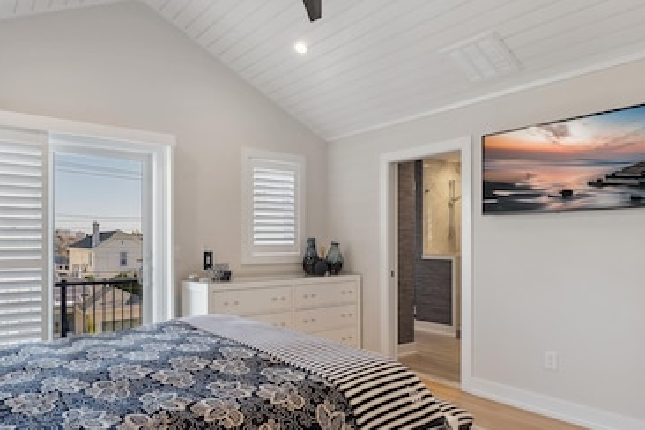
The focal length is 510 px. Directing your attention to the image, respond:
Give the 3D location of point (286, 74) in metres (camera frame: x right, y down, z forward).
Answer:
(-0.35, -1.30, 4.73)

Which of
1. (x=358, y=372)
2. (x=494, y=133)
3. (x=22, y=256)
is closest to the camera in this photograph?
(x=358, y=372)

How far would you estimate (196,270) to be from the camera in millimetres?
4524

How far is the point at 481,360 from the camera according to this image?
419 cm

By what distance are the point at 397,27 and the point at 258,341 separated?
103 inches

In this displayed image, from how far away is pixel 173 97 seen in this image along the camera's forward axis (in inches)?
175

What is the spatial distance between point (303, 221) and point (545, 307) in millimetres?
2495

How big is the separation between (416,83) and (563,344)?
90.1 inches

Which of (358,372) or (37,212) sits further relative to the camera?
(37,212)

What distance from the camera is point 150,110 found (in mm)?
4291

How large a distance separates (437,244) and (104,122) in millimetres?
4898

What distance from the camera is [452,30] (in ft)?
12.0

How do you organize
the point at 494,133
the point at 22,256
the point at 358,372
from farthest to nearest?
the point at 494,133 → the point at 22,256 → the point at 358,372

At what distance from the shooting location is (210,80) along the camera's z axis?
472 centimetres

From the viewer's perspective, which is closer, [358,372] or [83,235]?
[358,372]

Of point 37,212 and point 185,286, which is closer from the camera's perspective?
point 37,212

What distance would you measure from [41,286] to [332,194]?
3064 mm

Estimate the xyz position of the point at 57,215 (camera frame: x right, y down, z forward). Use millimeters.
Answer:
(-2115, 8, 3865)

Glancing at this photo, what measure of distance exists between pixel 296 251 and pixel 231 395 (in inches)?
148

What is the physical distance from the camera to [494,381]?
4101 millimetres

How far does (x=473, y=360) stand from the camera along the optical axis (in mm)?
4245

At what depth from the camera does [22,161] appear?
350 centimetres

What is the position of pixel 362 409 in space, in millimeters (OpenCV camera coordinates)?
(129, 661, 1706)
